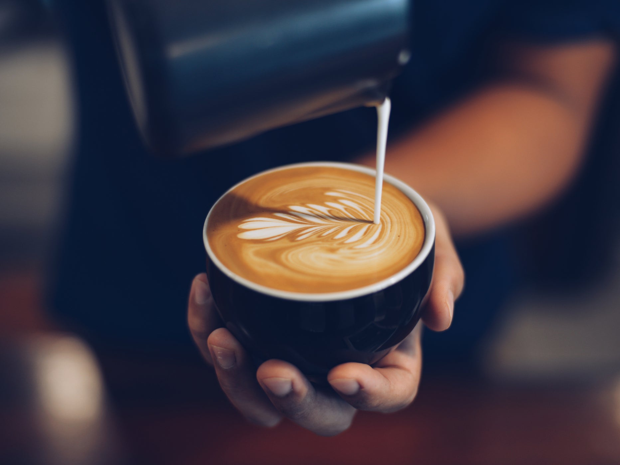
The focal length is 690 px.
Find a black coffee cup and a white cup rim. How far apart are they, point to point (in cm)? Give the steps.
Black coffee cup: pixel (325, 313), depth ≈ 30.2 cm
White cup rim: pixel (340, 294), depth ≈ 30.0 cm
Offset across the image ≈ 1.1 cm
Depth offset = 30.2 − 30.0 = 0.2 cm
Straight-line distance = √(offset across the image² + depth offset²) = √(1.1² + 0.2²) = 1.1 cm
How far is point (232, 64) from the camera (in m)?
0.258
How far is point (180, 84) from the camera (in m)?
0.253
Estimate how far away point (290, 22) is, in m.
0.262
